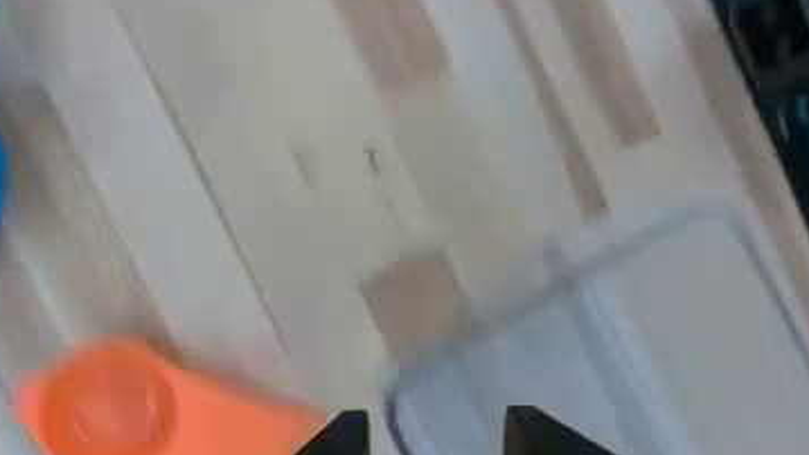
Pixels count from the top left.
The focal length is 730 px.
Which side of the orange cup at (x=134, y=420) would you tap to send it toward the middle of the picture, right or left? left
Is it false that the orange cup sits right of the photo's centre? yes
